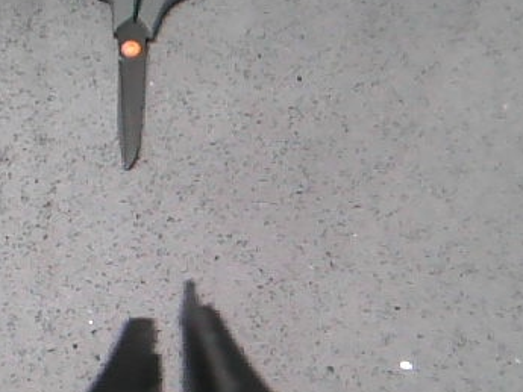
**Question:** How far is the scissors at x=137, y=3 from my fingertips?
**Answer:** 34.0 centimeters

